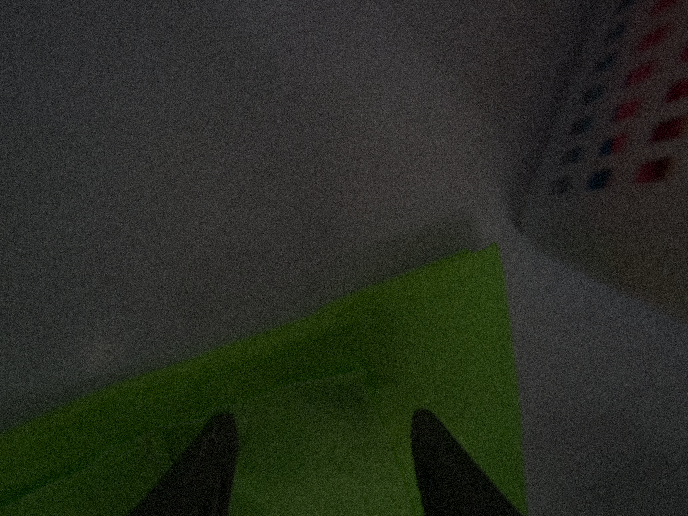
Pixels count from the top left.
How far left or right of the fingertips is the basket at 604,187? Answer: 9.2 cm to the right.
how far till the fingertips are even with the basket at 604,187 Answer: 2.8 cm.
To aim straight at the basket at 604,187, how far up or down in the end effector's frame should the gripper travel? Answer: 6.6 cm up.
